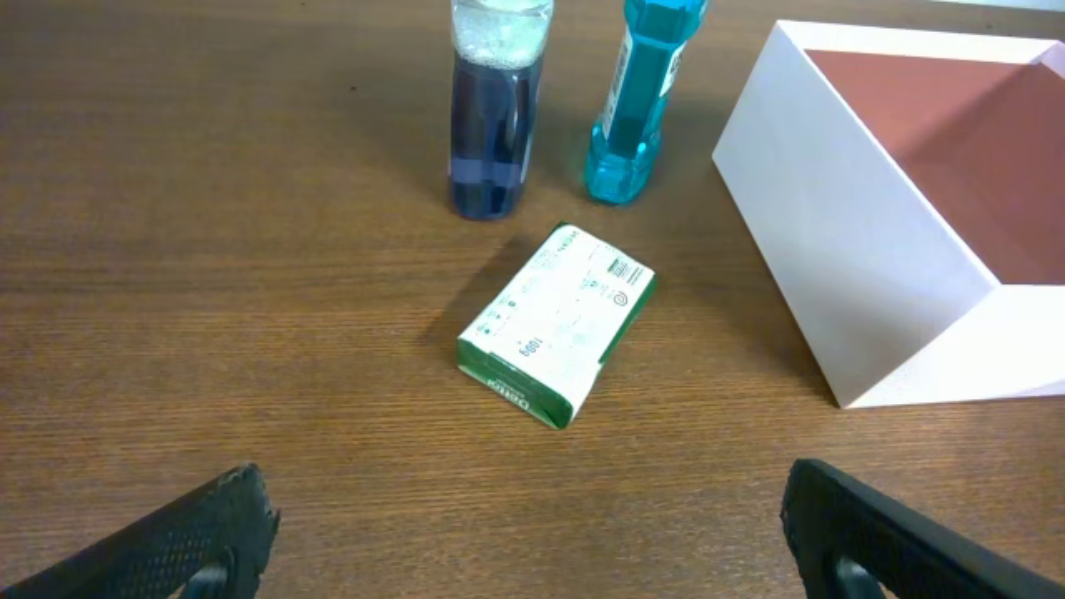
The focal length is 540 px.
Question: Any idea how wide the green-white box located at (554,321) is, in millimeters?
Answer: 54 mm

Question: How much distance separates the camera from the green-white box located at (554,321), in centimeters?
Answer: 23.3 cm

